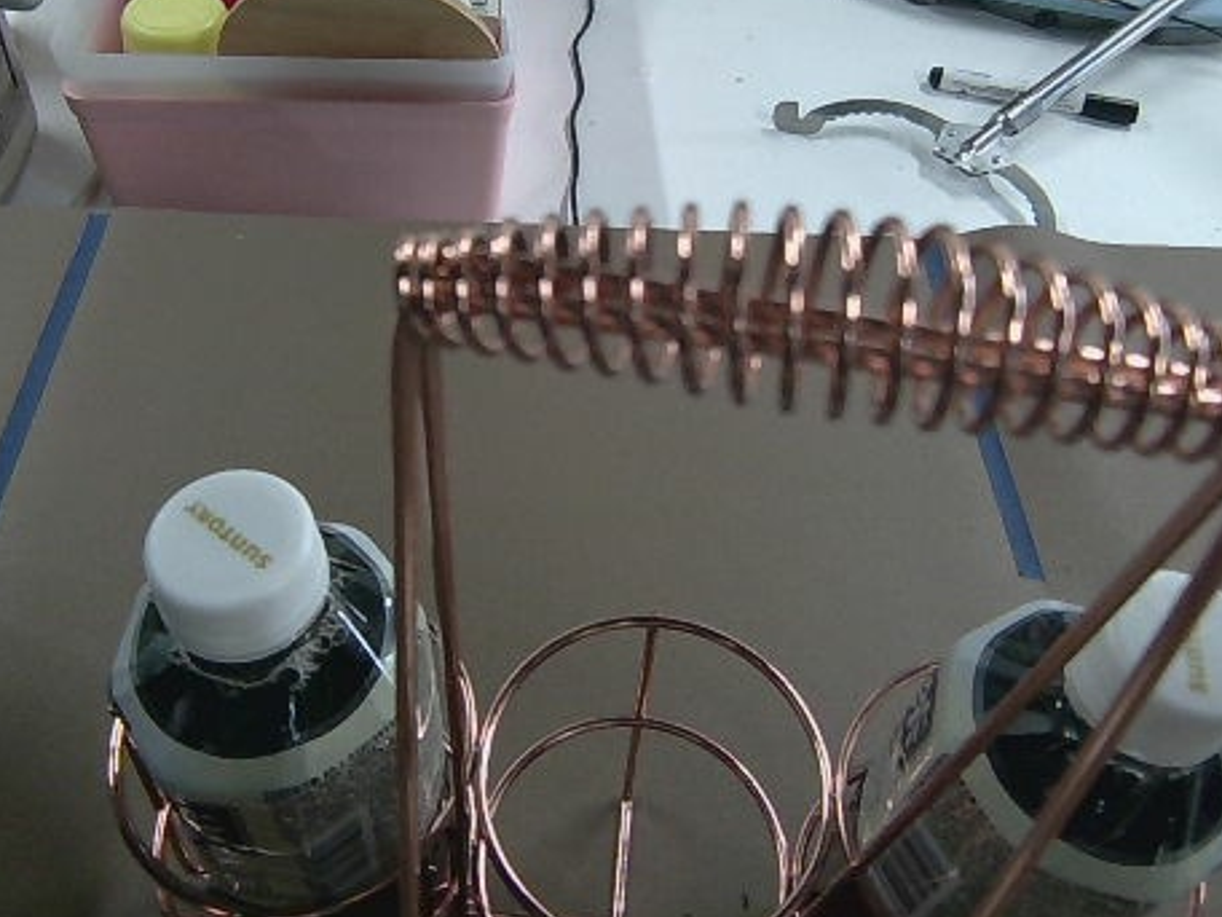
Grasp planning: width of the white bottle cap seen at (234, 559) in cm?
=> About 3.0 centimeters.
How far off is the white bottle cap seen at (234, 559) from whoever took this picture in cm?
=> About 21.7 centimeters.
